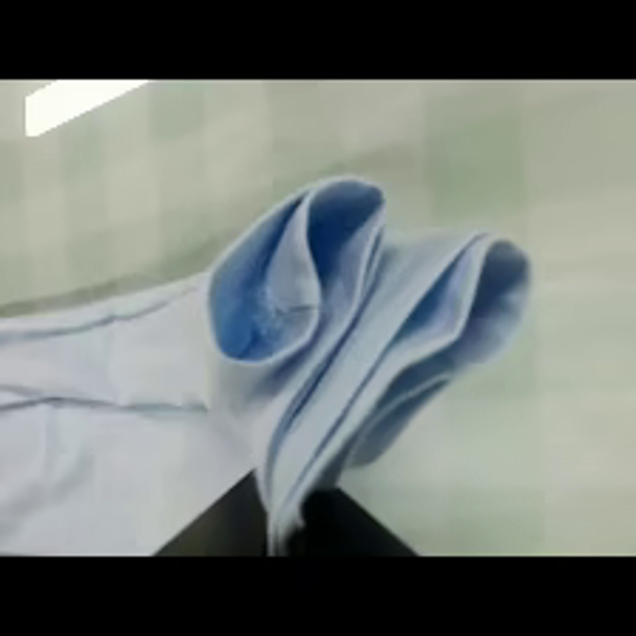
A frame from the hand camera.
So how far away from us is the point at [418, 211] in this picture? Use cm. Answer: 28.5 cm
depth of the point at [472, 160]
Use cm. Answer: 26.9 cm
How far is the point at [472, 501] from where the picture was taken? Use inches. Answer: 11.2 in
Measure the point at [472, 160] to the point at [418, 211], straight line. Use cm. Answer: 3.0 cm
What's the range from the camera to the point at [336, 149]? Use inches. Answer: 12.0 in
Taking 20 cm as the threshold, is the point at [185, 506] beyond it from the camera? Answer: Yes
